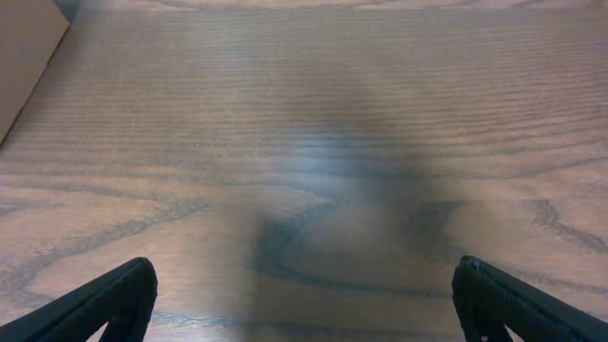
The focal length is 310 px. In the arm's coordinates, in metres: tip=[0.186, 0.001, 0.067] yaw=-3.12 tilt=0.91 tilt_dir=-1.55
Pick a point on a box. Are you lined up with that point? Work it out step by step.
Box: pixel (24, 47)
Spot straight below the gripper: (300, 303)
Error right in the image ~ -0.197 m
Error up in the image ~ 0.164 m
Image right, in the arm's axes = (cos(yaw), sin(yaw)) = (cos(-3.12), sin(-3.12)) = (-1.000, -0.022)
Image up, in the arm's axes = (-sin(yaw), cos(yaw)) = (0.022, -1.000)
Move = error right * image right + error up * image up = -0.197 * (-1.000, -0.022) + 0.164 * (0.022, -1.000) = (0.201, -0.160) m
Goal = tip + move = (0.186, 0.001) + (0.201, -0.160) = (0.387, -0.159) m
Distance to move = sqrt(0.201**2 + (-0.160)**2) = 0.257 m
Lined up (within 0.02 m)? 0.257 >= 0.02, so no
